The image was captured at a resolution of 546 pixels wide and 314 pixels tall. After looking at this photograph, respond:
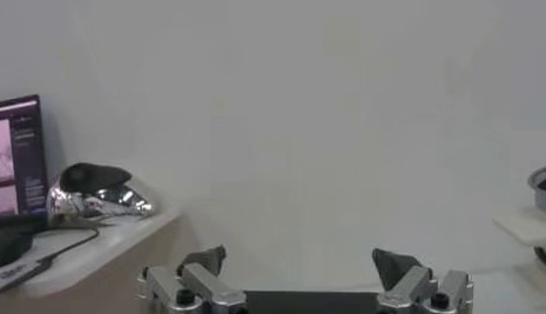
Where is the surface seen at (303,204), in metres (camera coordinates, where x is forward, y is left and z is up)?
(0.723, -0.058, -0.088)

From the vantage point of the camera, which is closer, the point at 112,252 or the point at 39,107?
the point at 112,252

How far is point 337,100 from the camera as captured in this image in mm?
694

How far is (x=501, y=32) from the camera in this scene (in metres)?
0.633

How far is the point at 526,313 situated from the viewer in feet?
1.712

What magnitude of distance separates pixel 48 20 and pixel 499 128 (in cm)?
88.1

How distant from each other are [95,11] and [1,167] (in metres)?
0.367

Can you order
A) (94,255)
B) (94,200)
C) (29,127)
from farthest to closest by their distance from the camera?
1. (29,127)
2. (94,200)
3. (94,255)

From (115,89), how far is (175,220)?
0.284 meters

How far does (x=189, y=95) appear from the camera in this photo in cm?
74.6

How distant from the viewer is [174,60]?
2.448ft

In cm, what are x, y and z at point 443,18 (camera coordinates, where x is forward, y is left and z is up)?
(65.0, -29.2, 23.7)

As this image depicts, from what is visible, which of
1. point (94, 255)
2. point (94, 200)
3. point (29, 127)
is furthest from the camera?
point (29, 127)

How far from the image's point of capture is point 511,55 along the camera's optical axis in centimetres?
63.3

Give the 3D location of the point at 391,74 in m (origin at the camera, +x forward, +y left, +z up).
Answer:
(0.673, -0.209, 0.144)

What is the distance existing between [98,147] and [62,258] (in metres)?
0.337

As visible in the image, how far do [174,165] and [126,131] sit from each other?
0.394 ft

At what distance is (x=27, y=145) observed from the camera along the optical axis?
785mm

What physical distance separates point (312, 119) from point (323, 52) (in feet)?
0.396

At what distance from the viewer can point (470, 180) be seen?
2.173ft

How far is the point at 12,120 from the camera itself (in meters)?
0.792

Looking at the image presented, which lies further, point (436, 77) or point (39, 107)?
point (39, 107)

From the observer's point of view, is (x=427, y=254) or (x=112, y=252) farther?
(x=427, y=254)
